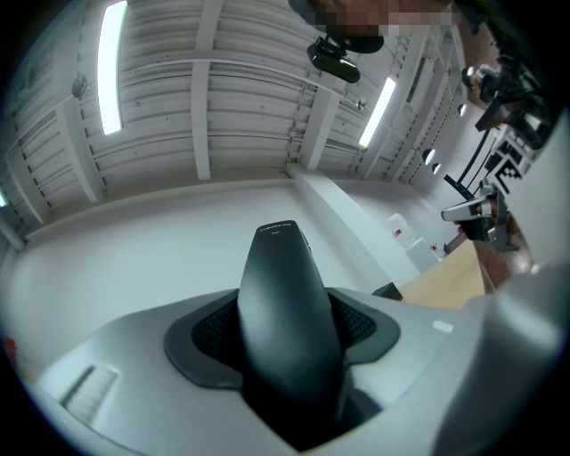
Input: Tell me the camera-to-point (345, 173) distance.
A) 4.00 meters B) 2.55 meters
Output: B)
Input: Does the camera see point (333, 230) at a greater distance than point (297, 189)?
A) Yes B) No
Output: B)
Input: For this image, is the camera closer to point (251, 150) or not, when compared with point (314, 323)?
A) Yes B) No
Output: B)
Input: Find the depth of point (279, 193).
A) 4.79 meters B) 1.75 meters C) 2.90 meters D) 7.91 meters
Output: B)
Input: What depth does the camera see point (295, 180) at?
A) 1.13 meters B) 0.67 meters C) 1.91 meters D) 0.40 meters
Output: C)
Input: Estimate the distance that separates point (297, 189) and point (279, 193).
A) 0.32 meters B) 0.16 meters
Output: A)
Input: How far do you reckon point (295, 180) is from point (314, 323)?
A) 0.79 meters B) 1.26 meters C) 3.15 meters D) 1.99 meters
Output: D)
